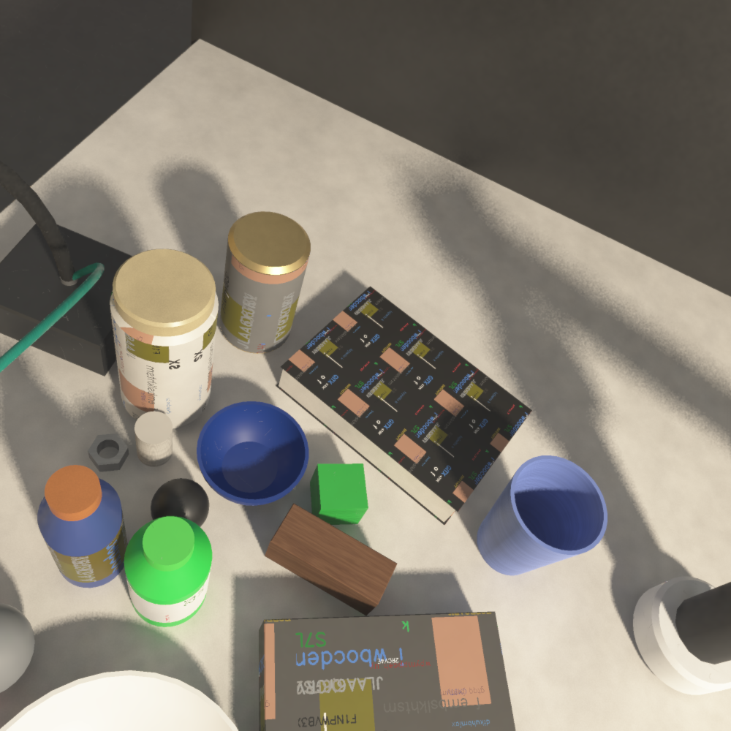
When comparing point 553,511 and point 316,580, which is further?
point 553,511

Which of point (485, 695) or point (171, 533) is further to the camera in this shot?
point (485, 695)

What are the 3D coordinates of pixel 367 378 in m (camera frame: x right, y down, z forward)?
(0.002, 0.011, 0.601)

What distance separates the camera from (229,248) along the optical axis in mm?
534

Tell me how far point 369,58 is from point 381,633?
614 mm

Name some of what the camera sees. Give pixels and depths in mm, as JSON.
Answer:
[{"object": "cup", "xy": [547, 512], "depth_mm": 570}, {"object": "book", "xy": [404, 402], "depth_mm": 597}]

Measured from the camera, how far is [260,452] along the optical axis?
22.56 inches

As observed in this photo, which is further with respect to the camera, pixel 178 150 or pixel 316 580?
pixel 178 150

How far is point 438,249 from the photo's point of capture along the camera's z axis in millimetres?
753

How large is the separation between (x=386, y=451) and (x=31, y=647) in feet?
0.938

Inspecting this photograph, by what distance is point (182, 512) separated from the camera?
19.51 inches

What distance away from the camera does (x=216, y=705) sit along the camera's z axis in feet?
1.433

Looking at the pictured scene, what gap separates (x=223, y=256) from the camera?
678 mm

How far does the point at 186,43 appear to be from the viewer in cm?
217.5

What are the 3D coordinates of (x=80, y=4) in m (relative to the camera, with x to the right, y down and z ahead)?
(-0.897, -1.133, 2.154)

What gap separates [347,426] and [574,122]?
0.427 meters

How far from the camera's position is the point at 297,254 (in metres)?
0.541

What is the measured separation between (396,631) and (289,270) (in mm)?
280
